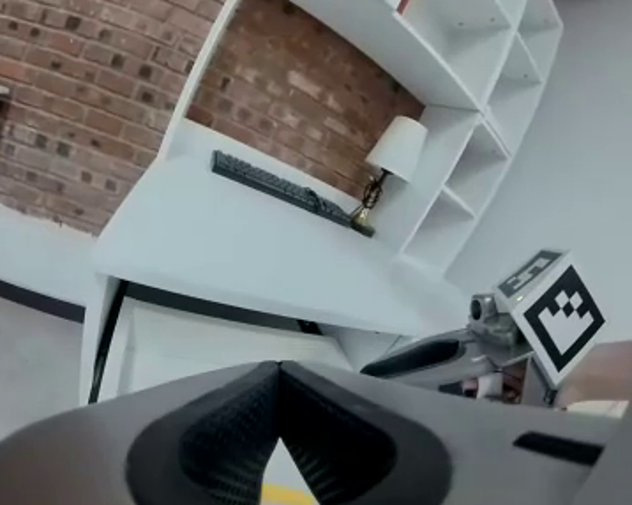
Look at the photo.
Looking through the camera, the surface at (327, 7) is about 0.529m away.
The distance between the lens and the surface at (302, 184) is 0.824m.
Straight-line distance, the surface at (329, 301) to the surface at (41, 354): 1.039m.
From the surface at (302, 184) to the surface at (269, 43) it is 0.442m.
